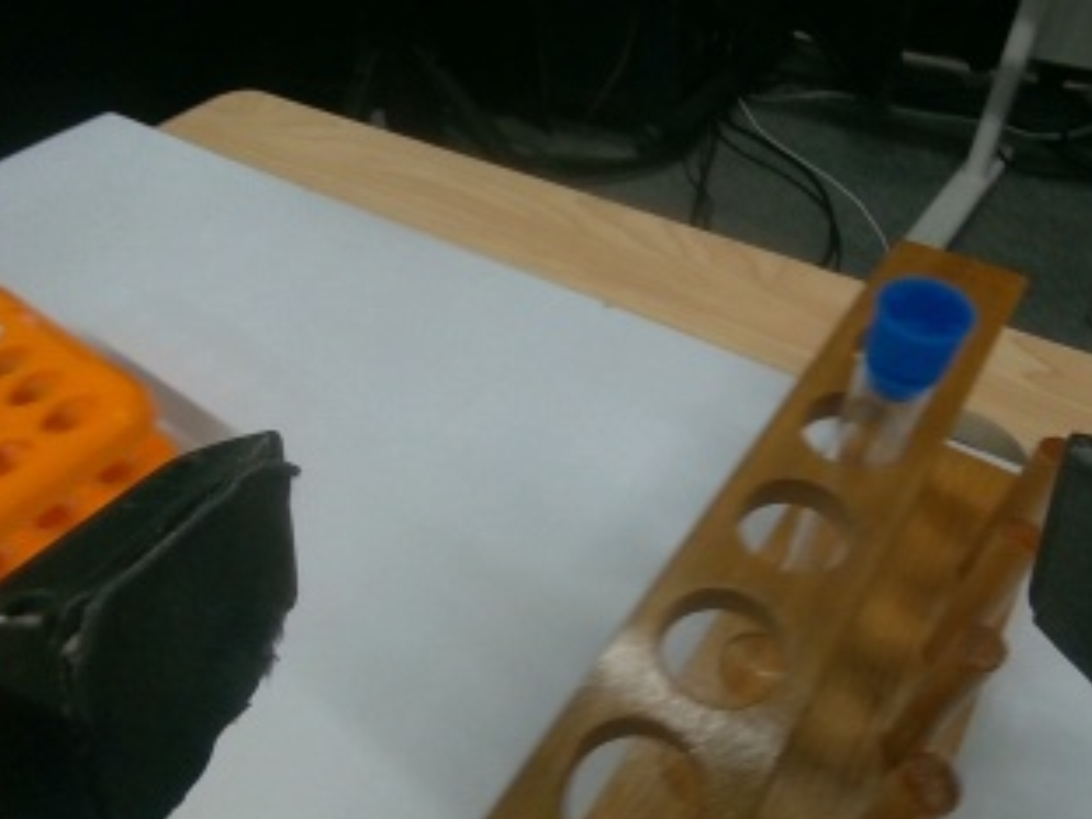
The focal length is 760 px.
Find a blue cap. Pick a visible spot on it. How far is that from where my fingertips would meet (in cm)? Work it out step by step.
Where the fingertips would meet: at (643, 463), depth ≈ 11.2 cm
Blue cap: at (922, 309), depth ≈ 13.4 cm
Ahead = object depth − fingertip depth = 13.4 − 11.2 = 2.2 cm
Right of the fingertips ≈ 5.1 cm
Down from the fingertips ≈ -2.6 cm
Total distance = √(ahead² + right² + down²) = √(2.2² + 5.1² + (-2.6)²) = 6.1 cm
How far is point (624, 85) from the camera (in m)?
1.44
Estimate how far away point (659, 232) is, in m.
0.41
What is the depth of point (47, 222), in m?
0.41
